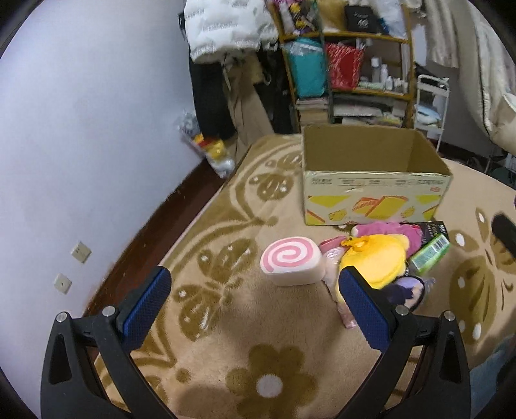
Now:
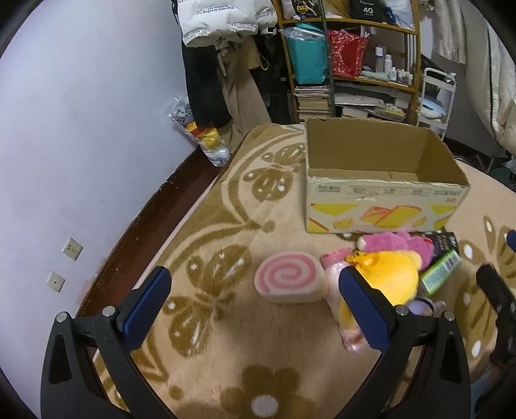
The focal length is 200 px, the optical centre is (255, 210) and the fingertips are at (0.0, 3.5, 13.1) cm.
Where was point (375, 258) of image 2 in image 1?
[367, 240]
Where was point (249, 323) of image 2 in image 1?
[255, 305]
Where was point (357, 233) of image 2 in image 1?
[351, 224]
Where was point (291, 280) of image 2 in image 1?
[292, 258]
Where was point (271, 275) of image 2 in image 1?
[274, 256]
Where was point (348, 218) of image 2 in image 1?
[341, 210]
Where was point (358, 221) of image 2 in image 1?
[351, 212]
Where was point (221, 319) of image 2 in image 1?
[229, 302]
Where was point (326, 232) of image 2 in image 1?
[323, 224]
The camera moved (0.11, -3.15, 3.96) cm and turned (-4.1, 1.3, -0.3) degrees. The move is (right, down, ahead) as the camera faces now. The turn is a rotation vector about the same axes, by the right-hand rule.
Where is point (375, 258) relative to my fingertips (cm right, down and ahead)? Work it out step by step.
In image 1: (367, 240)
Lens distortion: too large to triangulate
Estimated depth ≈ 19.0 cm
Right of the camera ≈ 13.5 cm
Down from the camera ≈ 5.4 cm
From the fingertips = (right, down, depth) - fingertips = (13.5, 5.4, 19.0) - (0.0, 3.5, 13.1) = (13.5, 1.9, 5.9) cm
Between the fingers? no
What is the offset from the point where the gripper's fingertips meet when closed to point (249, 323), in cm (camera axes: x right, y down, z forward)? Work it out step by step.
In image 1: (255, 305)
Lens distortion: too large to triangulate
Estimated depth ≈ 22.9 cm
Right of the camera ≈ -0.8 cm
Down from the camera ≈ 14.6 cm
From the fingertips = (right, down, depth) - fingertips = (-0.8, 14.6, 22.9) - (0.0, 3.5, 13.1) = (-0.8, 11.1, 9.8) cm
Between the fingers? no
